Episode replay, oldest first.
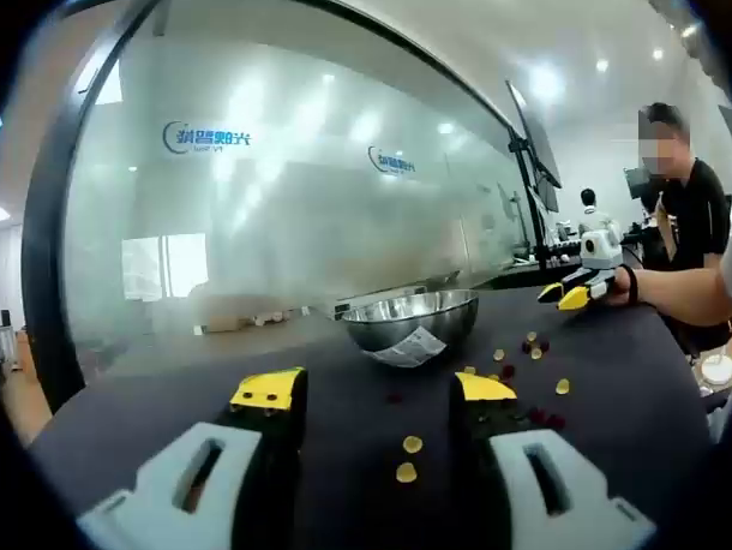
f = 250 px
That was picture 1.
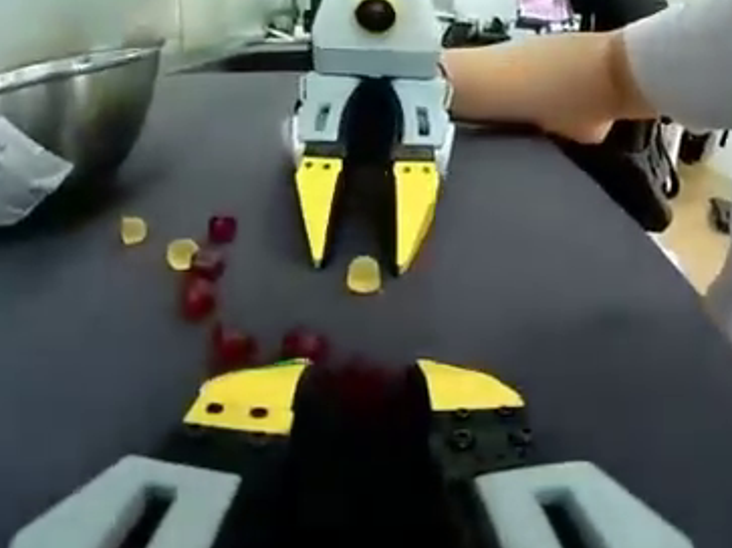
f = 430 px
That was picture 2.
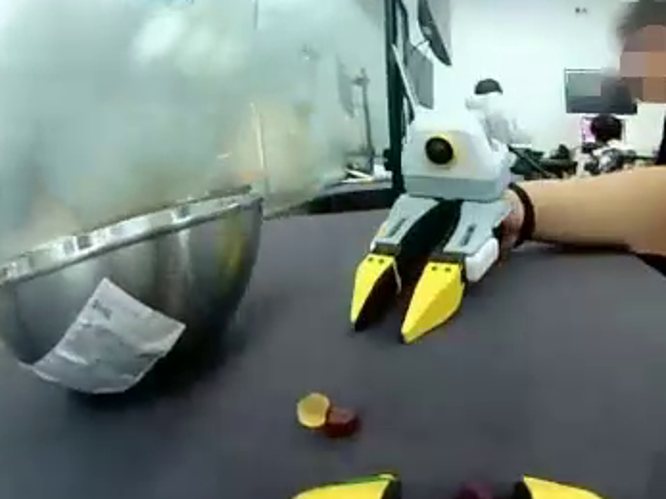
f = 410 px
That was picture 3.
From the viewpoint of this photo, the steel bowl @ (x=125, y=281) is 15.7 cm away.
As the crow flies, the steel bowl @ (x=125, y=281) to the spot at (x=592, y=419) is 20.7 cm.
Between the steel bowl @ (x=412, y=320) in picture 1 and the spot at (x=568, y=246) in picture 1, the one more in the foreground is the steel bowl @ (x=412, y=320) in picture 1.
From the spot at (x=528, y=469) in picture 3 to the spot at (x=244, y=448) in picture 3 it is 11.8 cm.
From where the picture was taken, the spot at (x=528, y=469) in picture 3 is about 11.7 cm away.
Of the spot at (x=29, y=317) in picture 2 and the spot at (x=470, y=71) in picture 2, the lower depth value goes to the spot at (x=29, y=317) in picture 2.
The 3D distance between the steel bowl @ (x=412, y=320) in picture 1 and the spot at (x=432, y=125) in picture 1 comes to 125.9 cm.
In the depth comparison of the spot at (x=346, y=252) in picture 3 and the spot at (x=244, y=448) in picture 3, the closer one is the spot at (x=244, y=448) in picture 3.
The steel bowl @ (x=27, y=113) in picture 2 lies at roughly 13.3 cm from the camera.
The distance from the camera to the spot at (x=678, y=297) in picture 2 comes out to 17.3 cm.
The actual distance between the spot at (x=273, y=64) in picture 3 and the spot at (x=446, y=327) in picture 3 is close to 121.2 cm.
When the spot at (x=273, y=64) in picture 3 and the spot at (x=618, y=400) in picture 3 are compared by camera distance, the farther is the spot at (x=273, y=64) in picture 3.
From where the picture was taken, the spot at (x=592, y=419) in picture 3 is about 13.3 cm away.
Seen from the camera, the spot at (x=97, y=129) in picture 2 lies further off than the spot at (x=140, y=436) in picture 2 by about 6.3 cm.
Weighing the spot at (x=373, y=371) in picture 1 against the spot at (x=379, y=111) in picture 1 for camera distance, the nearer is the spot at (x=373, y=371) in picture 1.
